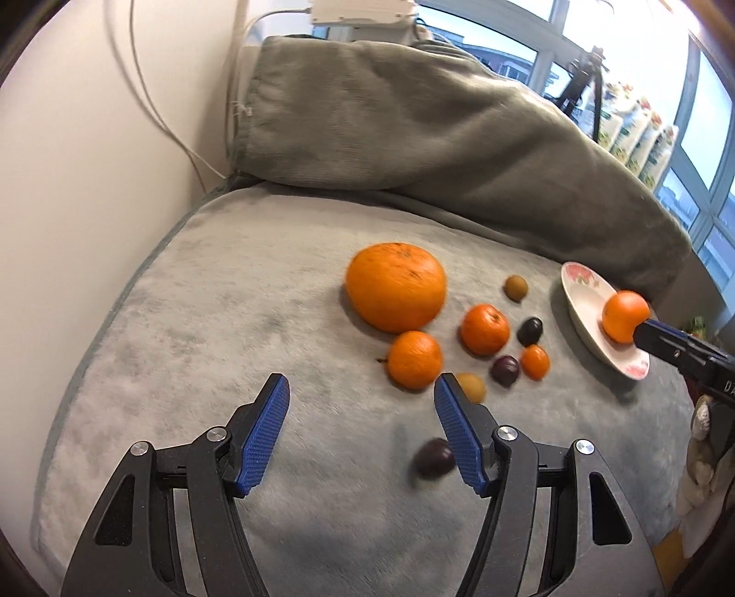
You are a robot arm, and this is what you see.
Input: Guess how far the spot at pixel (265, 223) is from the lens. Reply in plain English.
Output: In this image, the depth of the spot at pixel (265, 223) is roughly 26.2 cm.
Input: Guess how far the spot at pixel (483, 453) is from the lens. Reply in plain English.
Output: In this image, the depth of the spot at pixel (483, 453) is roughly 6.8 cm.
Input: Guess how far the spot at pixel (326, 513) is from the lens. Reply in plain English.
Output: In this image, the depth of the spot at pixel (326, 513) is roughly 11.4 cm.
Input: Guess how far the spot at pixel (256, 535) is from the lens. Reply in plain English.
Output: In this image, the depth of the spot at pixel (256, 535) is roughly 9.7 cm.
Input: Guess how far the spot at pixel (407, 298) is from the lens. Reply in plain English.
Output: In this image, the depth of the spot at pixel (407, 298) is roughly 17.8 cm.
Input: Guess how far the spot at pixel (444, 284) is from the lens. Reply in plain English.
Output: In this image, the depth of the spot at pixel (444, 284) is roughly 19.2 cm.
Input: Distance between the spot at pixel (265, 223) and the spot at pixel (444, 284) please
Reply in plain English.
Output: The spot at pixel (265, 223) and the spot at pixel (444, 284) are 18.1 cm apart.
